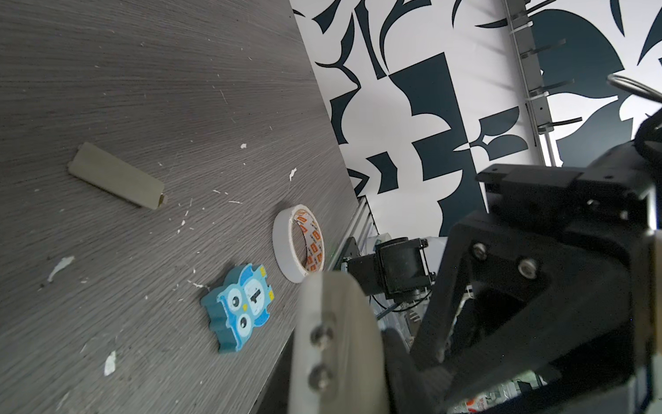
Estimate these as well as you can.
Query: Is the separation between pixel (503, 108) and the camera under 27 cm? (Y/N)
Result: N.
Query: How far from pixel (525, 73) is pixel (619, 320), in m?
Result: My estimate is 0.653 m.
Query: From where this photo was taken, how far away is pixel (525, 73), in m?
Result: It's roughly 0.589 m from the lens.
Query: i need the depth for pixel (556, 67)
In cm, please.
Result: I'd estimate 58.8 cm.
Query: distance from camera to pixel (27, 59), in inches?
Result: Its depth is about 6.9 in.
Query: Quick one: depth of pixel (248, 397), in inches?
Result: Roughly 11.1 in.
